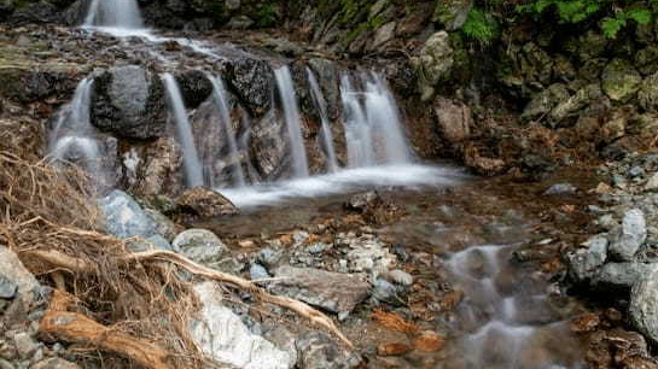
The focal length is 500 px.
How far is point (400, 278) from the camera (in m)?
4.988
